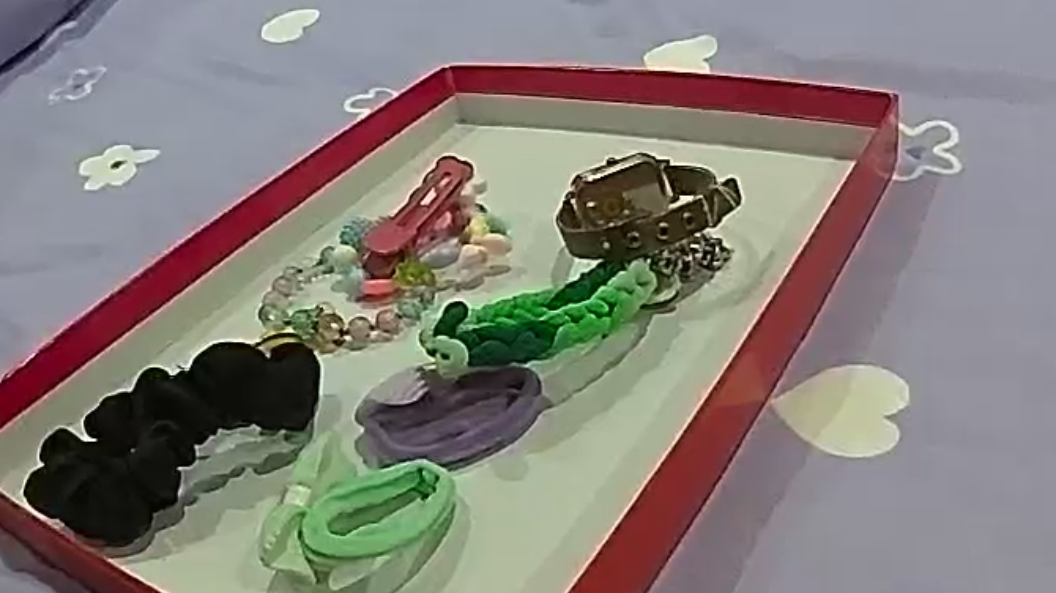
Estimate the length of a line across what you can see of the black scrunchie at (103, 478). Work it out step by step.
Physical size ≈ 8.9 cm
Opposite edges: (49, 517), (306, 345)
Apparent size = sqrt((306 - 49)^2 + (517 - 345)^2) = 309 px
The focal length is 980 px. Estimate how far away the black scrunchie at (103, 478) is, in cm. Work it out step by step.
Depth = focal length * physical size / apparent size = 980 * 8.9 / 309 = 28.2 cm
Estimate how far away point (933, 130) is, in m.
0.333
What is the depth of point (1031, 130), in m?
0.309
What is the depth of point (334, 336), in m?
0.319
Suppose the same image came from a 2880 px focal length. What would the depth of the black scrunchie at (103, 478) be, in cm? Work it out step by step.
Depth = focal length * physical size / apparent size = 2880 * 8.9 / 309 = 83.0 cm
